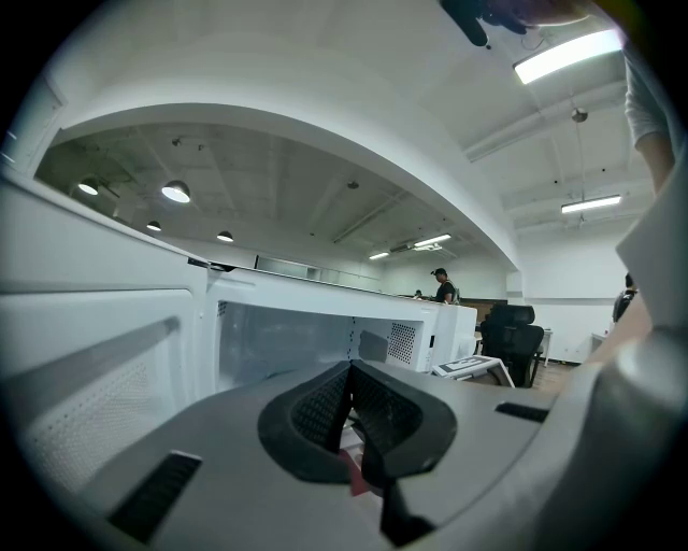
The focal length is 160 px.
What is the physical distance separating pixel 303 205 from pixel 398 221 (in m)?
2.303

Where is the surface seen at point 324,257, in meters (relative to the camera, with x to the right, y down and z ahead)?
(-0.748, -0.680, 5.198)

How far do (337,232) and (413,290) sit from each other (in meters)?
3.053

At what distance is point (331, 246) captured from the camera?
5286 millimetres

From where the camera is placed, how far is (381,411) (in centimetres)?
6.8

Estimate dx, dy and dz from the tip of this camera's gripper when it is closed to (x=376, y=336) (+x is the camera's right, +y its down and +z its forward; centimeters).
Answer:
(5.7, 7.4, 23.4)

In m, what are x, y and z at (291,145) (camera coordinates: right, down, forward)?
(-0.863, -2.076, 2.046)

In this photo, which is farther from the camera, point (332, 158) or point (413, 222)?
point (413, 222)

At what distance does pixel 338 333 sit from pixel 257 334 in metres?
0.215

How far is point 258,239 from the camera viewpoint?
4.471 metres

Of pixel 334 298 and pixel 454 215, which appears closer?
pixel 334 298

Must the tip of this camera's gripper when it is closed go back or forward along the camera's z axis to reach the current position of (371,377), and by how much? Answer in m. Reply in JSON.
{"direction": "back", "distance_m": 0.031}

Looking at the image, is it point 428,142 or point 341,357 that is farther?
point 428,142

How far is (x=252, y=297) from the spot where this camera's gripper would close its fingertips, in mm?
105

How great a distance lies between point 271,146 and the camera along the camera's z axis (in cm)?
204.9

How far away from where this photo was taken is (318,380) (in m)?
0.073

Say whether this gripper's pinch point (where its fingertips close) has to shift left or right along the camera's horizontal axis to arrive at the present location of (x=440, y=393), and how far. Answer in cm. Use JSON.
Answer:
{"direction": "right", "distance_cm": 3.0}

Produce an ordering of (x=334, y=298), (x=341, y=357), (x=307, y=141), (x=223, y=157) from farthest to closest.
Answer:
(x=223, y=157)
(x=307, y=141)
(x=341, y=357)
(x=334, y=298)

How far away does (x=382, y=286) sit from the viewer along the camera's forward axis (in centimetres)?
568.8

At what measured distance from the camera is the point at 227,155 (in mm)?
2108

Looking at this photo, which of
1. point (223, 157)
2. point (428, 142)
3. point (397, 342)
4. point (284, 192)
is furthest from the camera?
point (284, 192)

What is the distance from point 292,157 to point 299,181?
56.9 centimetres

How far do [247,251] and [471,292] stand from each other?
6.700 m

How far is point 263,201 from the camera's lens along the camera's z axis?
138.17 inches

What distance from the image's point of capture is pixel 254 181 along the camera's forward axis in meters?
2.828

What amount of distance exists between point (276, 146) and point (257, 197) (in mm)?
1666

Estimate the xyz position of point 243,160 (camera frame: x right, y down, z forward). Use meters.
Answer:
(-1.894, -2.156, 2.284)
